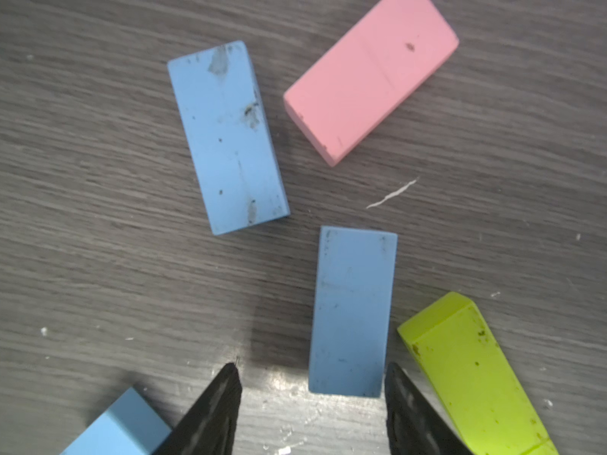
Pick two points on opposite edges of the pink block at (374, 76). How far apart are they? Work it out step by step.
Physical size ≈ 2.9 cm
Opposite edges: (339, 39), (399, 103)
Size in the image = √((399 − 339)² + (103 − 39)²) = 88 px
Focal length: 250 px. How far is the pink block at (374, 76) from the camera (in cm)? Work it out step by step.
Depth = focal length × physical size / size in the image = 250 × 2.9 / 88 = 8.2 cm
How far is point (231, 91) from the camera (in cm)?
8.9
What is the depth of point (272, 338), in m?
0.112
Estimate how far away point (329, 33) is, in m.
0.105
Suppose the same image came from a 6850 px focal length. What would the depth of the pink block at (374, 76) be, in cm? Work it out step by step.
Depth = focal length × physical size / size in the image = 6850 × 2.9 / 88 = 225.7 cm
